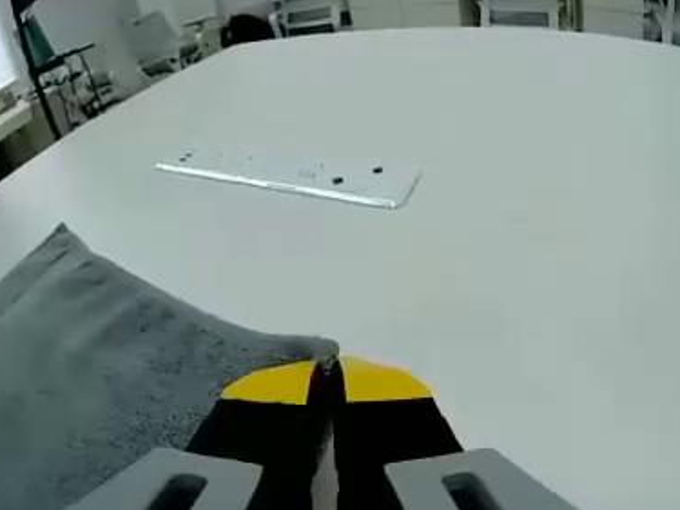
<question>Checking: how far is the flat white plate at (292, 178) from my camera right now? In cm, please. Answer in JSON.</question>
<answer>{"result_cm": 32.4}</answer>
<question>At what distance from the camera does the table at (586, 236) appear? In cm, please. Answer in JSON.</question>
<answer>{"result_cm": 21.1}</answer>
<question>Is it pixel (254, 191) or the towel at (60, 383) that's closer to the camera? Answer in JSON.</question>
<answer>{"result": "towel at (60, 383)"}</answer>
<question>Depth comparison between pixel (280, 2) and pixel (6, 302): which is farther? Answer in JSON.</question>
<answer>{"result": "pixel (280, 2)"}</answer>
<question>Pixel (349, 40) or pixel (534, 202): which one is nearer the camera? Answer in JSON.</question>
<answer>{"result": "pixel (534, 202)"}</answer>
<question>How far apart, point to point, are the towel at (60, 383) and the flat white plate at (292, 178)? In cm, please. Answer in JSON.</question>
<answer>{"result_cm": 24.7}</answer>
